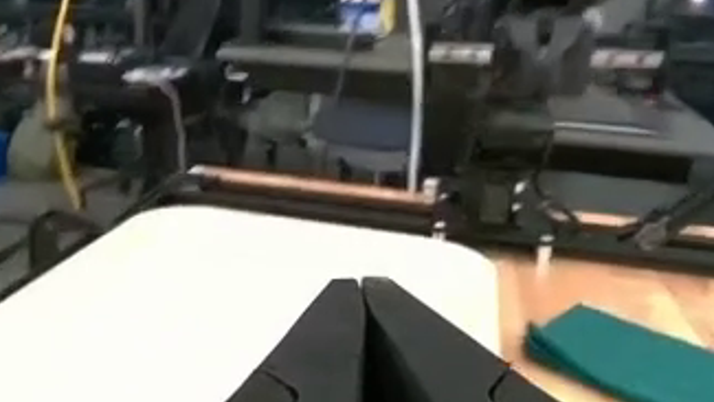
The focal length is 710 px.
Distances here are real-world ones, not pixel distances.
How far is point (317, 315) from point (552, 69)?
50.7 cm

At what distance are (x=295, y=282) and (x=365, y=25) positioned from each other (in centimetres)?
92.7

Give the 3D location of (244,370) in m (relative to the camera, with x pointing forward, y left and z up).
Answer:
(0.487, 0.078, -0.117)

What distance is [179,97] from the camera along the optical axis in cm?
207.8

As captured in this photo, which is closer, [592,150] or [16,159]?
[592,150]

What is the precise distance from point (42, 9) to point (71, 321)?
3.540 metres

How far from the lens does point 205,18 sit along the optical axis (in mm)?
2634

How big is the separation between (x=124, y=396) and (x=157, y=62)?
1879 millimetres

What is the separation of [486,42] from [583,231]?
285 millimetres

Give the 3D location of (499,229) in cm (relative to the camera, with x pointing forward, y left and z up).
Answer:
(76.6, -14.6, -2.9)

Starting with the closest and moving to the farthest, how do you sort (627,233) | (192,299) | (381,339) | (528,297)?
(381,339), (192,299), (528,297), (627,233)

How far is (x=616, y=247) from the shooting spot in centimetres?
76.0

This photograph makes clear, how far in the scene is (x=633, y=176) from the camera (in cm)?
109.0

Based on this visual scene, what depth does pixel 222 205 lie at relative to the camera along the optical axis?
0.801m

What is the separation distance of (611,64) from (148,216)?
0.455 m

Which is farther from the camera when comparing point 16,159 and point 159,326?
point 16,159

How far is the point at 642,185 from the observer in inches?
43.07

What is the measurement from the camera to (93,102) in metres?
2.038

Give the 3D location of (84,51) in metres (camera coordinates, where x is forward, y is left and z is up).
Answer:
(2.111, 0.845, 0.464)

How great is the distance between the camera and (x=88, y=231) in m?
0.667

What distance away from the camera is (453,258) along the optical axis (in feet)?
2.264

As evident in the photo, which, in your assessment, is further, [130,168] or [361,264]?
[130,168]

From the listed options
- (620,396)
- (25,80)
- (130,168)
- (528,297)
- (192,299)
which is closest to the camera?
(620,396)
